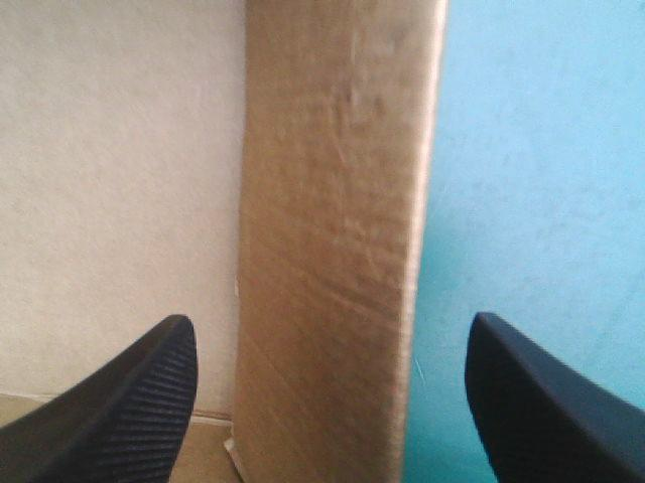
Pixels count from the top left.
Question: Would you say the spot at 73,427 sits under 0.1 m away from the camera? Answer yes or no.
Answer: Yes.

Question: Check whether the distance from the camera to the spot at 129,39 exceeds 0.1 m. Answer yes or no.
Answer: Yes.

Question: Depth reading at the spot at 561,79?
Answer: 0.188 m.

